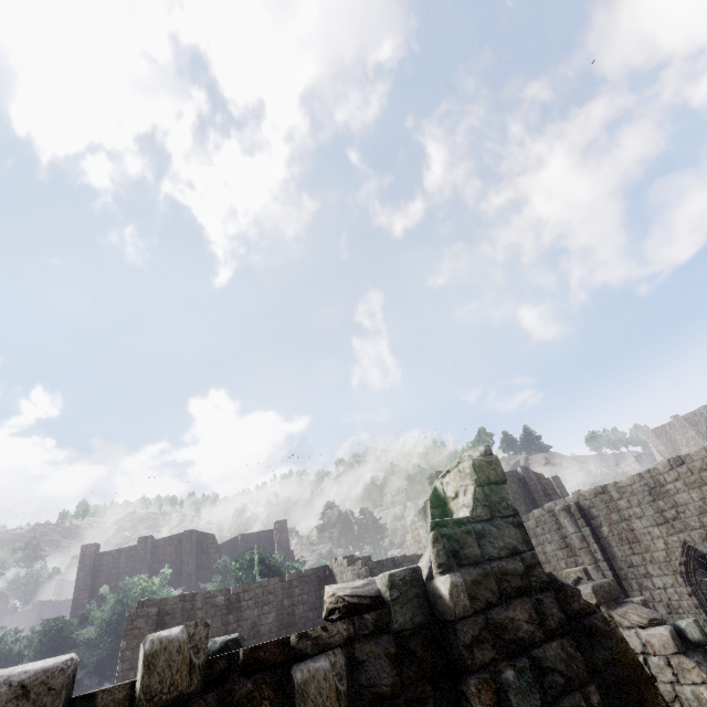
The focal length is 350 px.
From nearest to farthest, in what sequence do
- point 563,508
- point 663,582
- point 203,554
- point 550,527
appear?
point 663,582 < point 563,508 < point 550,527 < point 203,554

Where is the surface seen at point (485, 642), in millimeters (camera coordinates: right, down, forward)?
(1148, 2512, 3074)

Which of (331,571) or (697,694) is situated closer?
(697,694)

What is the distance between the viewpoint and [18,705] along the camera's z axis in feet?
6.84

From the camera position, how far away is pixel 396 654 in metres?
3.04

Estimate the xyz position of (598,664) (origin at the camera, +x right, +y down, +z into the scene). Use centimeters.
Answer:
(248, 315, 359)

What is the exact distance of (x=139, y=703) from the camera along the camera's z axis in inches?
89.5

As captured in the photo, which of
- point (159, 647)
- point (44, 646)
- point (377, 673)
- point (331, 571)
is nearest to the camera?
point (159, 647)

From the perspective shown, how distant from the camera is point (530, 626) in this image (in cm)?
331

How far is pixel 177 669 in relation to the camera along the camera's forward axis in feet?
7.91

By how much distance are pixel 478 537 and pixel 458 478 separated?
1043 millimetres

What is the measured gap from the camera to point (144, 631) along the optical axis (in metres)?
16.3

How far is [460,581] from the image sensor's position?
10.7 feet

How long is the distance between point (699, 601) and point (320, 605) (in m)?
16.9

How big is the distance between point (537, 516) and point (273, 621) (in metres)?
15.2

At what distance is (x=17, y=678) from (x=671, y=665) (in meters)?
9.48

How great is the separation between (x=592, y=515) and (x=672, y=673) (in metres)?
12.1

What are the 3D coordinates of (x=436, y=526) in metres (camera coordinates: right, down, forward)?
(0.84, 1.74, 3.56)

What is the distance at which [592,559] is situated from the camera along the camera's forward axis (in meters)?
16.2

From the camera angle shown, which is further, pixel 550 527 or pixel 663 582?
pixel 550 527

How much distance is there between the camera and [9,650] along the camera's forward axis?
23891 mm

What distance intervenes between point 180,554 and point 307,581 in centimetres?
2396

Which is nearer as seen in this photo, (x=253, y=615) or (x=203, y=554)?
(x=253, y=615)
